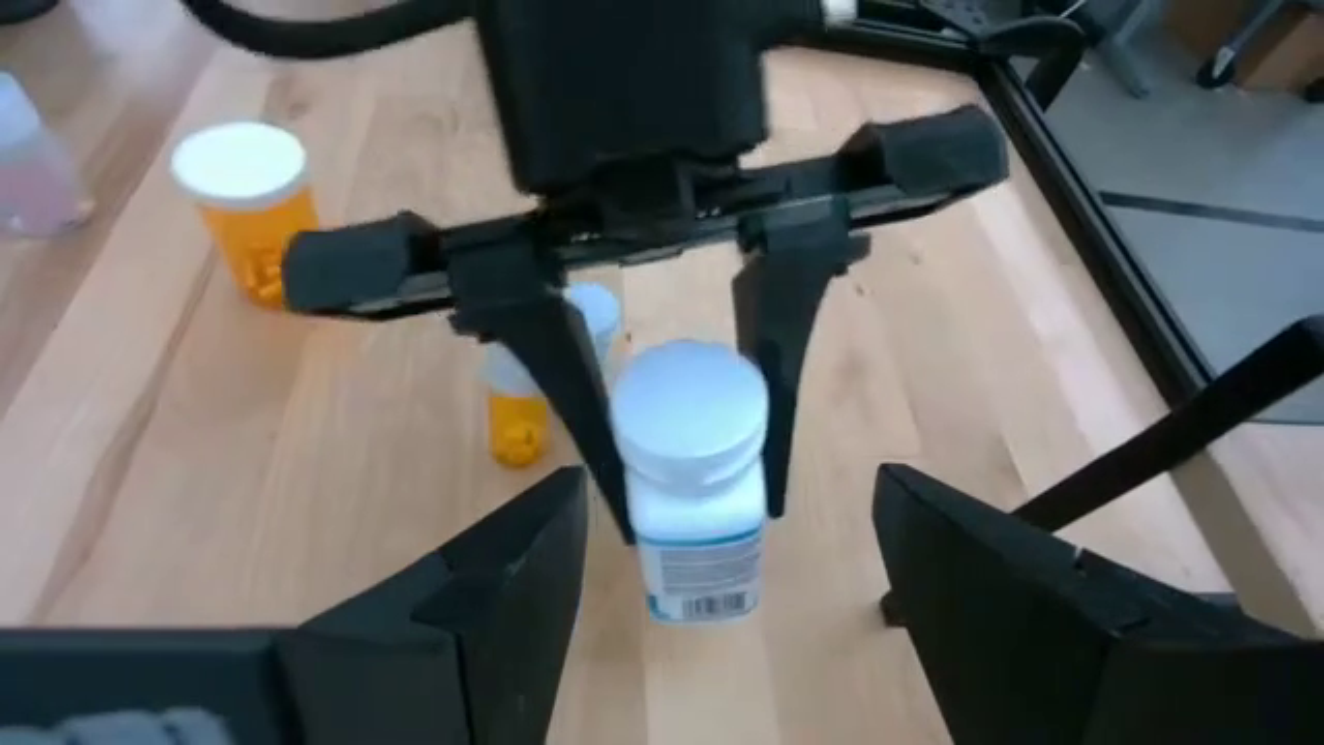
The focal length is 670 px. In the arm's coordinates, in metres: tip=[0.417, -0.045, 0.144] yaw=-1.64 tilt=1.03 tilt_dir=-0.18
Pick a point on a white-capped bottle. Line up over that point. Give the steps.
White-capped bottle: pixel (694, 487)
Spot straight below the gripper: (618, 702)
Offset right in the image: about 0.005 m
Offset up in the image: about 0.027 m
Image right, in the arm's axes = (cos(yaw), sin(yaw)) = (cos(-1.64), sin(-1.64)) = (-0.069, -0.998)
Image up, in the arm's axes = (-sin(yaw), cos(yaw)) = (0.998, -0.069)
Move = offset right * image right + offset up * image up = 0.005 * (-0.069, -0.998) + 0.027 * (0.998, -0.069) = (0.027, -0.007) m
New position = tip + move = (0.417, -0.045) + (0.027, -0.007) = (0.444, -0.052) m
Distance to move = sqrt(0.027^2 + (-0.007)^2) = 0.028 m
Lined up before moving (within 0.02 m)? 0.028 >= 0.02, so no
